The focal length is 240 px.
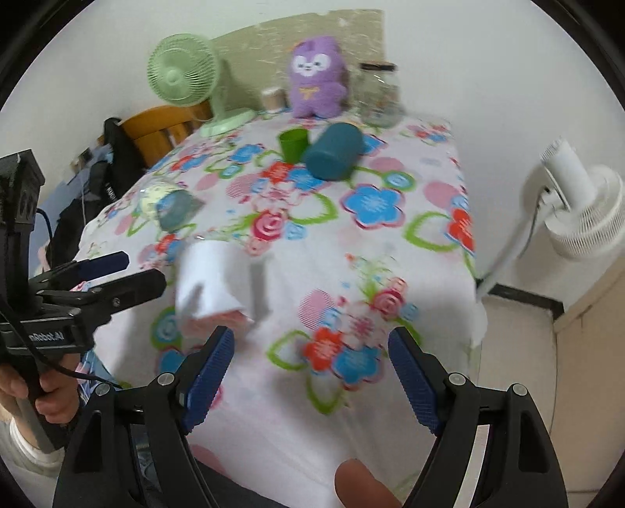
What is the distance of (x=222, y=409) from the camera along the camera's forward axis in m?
0.166

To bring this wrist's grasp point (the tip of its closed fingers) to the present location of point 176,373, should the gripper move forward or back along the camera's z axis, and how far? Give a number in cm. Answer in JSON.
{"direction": "back", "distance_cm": 5.6}

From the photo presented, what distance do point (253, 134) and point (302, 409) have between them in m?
0.535

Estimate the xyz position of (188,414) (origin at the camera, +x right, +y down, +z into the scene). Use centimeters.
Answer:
(-4.0, 4.8, 6.0)

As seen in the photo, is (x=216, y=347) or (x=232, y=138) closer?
(x=216, y=347)

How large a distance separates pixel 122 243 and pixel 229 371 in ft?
1.062

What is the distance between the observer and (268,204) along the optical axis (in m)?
0.309

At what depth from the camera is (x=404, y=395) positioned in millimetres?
155

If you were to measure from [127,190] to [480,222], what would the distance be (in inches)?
56.34

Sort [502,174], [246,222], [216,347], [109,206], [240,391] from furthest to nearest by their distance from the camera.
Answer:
[109,206] > [502,174] > [246,222] > [240,391] > [216,347]

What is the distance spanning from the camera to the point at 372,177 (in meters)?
0.314

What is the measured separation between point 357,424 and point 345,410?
0.015 m

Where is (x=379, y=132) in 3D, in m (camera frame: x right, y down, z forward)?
(0.134, -0.262, 0.406)

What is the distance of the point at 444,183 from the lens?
29.3 cm

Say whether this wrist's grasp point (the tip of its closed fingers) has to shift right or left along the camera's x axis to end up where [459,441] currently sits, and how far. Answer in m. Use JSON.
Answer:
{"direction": "right", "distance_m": 0.039}

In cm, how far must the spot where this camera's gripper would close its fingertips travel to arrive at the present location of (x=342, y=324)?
7.5

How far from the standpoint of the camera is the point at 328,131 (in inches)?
12.30

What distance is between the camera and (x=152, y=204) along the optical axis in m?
0.272

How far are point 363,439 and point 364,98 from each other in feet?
1.738

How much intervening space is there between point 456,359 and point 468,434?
14.4cm

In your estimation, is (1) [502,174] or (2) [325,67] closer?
(2) [325,67]

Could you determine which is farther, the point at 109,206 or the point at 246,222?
the point at 109,206

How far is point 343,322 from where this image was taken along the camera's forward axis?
20.0cm

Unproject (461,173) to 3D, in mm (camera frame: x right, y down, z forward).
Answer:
(237, -146, 305)

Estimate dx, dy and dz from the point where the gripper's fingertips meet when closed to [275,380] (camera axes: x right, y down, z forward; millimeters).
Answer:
(-30, 55, 49)

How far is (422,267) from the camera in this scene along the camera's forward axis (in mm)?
220

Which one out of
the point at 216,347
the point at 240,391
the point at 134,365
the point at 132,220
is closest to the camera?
the point at 216,347
